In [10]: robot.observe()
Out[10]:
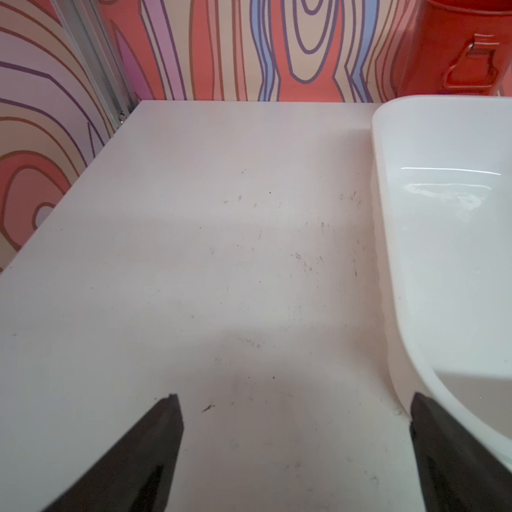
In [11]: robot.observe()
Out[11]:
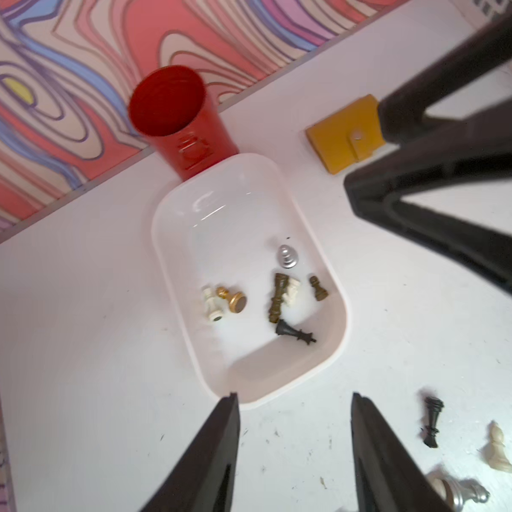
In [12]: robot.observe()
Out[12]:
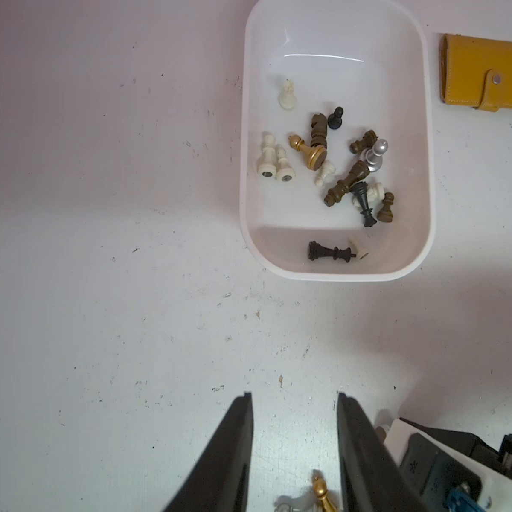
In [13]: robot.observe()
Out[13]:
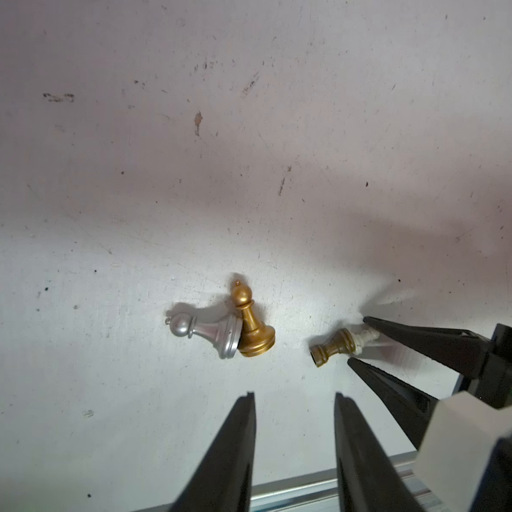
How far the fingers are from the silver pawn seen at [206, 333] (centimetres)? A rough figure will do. 9
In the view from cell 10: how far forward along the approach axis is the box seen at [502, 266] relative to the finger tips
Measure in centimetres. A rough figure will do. 12
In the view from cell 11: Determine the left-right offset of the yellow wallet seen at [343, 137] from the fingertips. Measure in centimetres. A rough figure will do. right: 7
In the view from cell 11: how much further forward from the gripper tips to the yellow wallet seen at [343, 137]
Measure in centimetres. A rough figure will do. 35
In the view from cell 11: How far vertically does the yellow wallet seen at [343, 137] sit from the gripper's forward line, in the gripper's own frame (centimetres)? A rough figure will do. up: 4
